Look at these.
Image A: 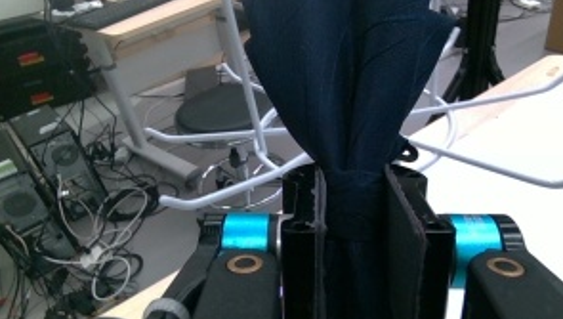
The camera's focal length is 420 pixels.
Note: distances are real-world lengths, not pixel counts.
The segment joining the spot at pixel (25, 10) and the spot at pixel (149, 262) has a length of 1.89 m.
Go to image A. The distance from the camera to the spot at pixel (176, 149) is 1.86 m.
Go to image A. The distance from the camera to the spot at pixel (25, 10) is 2.46 m.
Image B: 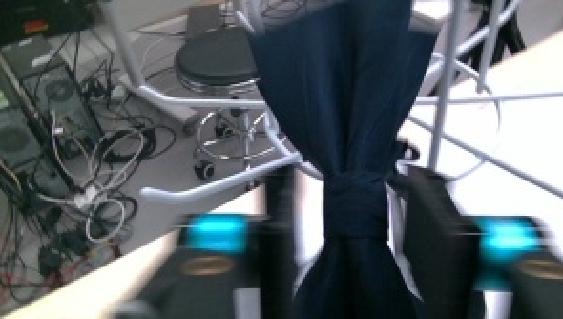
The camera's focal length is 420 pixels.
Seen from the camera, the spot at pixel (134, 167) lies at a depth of 1.50 m.
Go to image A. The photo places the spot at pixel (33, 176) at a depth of 1.28 m.
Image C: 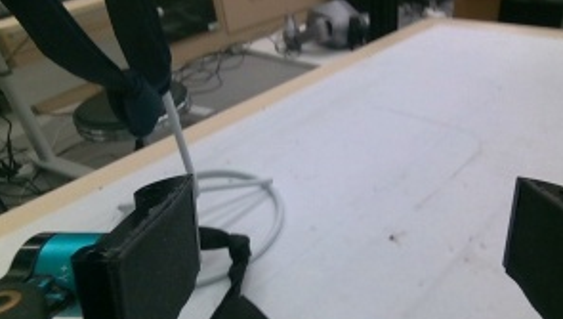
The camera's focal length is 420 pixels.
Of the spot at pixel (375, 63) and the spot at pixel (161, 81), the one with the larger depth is the spot at pixel (375, 63).
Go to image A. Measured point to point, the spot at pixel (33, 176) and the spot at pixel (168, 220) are 0.44 m apart.
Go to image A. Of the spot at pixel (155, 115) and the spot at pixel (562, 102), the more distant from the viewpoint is the spot at pixel (155, 115).
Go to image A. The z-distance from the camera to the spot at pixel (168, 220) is 1.52 m.
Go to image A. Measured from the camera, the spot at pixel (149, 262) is 1.37 m away.
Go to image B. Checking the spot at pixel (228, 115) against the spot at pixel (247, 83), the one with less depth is the spot at pixel (247, 83).
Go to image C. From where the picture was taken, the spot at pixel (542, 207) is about 0.08 m away.
